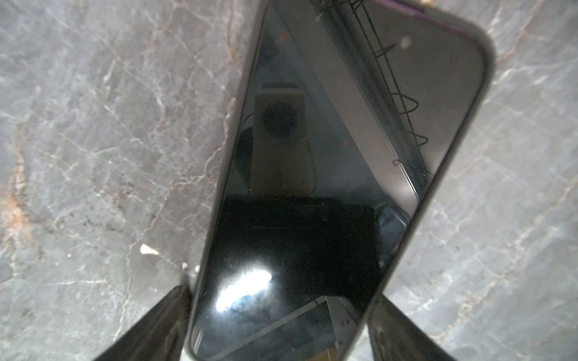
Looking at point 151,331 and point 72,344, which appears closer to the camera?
point 151,331

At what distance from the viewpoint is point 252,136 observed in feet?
0.258

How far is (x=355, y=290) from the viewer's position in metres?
0.093

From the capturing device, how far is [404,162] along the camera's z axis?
3.13 inches

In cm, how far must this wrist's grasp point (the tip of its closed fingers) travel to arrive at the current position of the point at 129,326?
7.7

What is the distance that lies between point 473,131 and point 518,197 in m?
0.035

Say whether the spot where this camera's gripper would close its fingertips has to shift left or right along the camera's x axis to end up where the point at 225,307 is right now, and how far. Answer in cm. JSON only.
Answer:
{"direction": "left", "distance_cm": 2.6}

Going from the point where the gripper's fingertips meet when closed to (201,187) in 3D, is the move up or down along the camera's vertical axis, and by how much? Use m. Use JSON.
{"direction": "up", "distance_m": 0.048}

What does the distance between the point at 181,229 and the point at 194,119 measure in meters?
0.044

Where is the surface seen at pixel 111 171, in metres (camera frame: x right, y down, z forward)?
(-0.067, -0.004, 0.081)

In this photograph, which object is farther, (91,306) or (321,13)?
(91,306)

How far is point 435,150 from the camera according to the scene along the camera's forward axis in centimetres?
7.8

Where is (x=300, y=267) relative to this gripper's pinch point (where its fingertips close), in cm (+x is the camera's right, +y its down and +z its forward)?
(0.9, -1.4, -0.4)

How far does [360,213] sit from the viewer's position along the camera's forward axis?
85 mm

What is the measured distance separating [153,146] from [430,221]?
117 millimetres

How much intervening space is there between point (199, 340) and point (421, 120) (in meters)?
0.136

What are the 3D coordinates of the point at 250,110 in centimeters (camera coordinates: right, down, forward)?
(-1.0, -2.5, 7.6)

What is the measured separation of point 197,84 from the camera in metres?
0.073

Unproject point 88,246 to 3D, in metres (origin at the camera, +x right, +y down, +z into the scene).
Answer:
(-0.084, 0.027, 0.089)

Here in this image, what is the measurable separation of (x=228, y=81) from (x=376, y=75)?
0.053 metres

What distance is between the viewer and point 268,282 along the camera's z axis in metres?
0.093

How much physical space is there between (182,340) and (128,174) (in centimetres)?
7.0

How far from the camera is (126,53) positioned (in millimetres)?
71

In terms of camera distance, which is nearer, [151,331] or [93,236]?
[151,331]

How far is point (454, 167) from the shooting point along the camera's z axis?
80 millimetres
